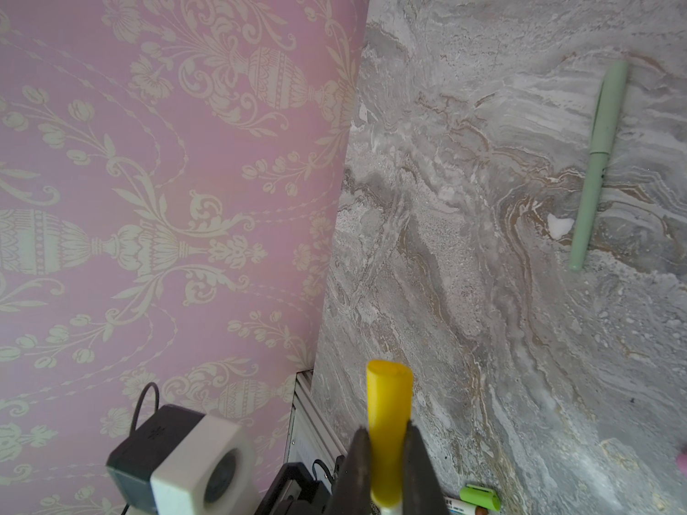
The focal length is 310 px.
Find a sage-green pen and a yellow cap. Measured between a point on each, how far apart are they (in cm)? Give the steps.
Sage-green pen: pixel (612, 90), depth ≈ 21.6 cm
Yellow cap: pixel (388, 377), depth ≈ 8.3 cm
Gap across the image ≈ 21.4 cm
Depth gap = 21.6 − 8.3 = 13.3 cm
Distance = √(gap across the image² + depth gap²) = √(21.4² + 13.3²) = 25.2 cm
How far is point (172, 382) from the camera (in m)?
0.538
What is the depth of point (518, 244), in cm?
27.9
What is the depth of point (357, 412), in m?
0.480
